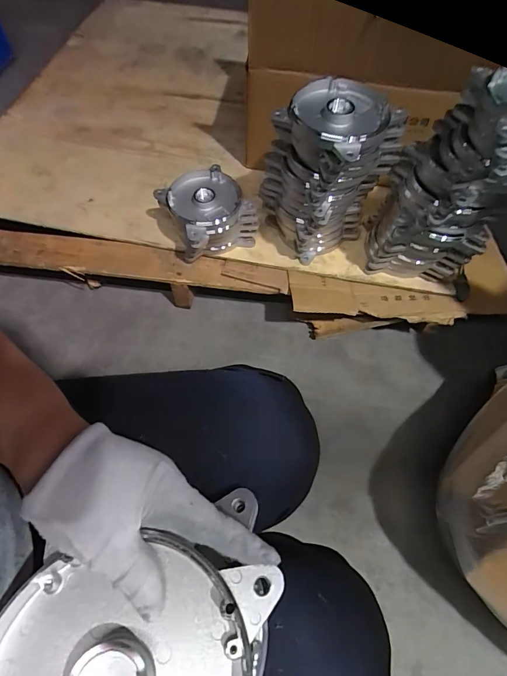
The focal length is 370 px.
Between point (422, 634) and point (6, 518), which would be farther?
point (422, 634)

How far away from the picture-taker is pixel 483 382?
28.29 inches

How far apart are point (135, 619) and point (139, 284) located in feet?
2.280

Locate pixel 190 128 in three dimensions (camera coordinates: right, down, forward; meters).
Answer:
(-0.147, -0.491, 0.856)

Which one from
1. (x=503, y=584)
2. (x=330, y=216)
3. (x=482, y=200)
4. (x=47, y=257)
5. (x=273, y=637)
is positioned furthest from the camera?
(x=47, y=257)

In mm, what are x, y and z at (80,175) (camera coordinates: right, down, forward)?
(-381, -358, 804)

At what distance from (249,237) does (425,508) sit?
0.579 m

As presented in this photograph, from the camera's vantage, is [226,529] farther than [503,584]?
No

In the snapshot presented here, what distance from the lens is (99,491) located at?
0.189 meters

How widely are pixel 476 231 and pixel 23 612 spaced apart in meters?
0.695

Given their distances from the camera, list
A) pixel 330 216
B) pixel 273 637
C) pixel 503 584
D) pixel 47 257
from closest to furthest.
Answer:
pixel 273 637 → pixel 503 584 → pixel 330 216 → pixel 47 257

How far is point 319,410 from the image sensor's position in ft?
2.283

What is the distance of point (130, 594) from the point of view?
0.200 metres

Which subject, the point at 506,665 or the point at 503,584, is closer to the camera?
the point at 503,584

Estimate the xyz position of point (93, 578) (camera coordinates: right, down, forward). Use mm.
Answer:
(-93, 141, 214)

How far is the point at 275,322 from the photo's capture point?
772 millimetres

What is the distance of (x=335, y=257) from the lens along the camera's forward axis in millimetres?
720

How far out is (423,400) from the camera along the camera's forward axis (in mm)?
709

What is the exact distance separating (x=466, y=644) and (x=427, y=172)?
2.257 ft

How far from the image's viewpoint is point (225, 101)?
97.4 cm

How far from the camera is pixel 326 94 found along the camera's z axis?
21.21 inches

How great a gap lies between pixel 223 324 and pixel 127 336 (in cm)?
20.3

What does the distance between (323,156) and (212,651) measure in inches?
21.44
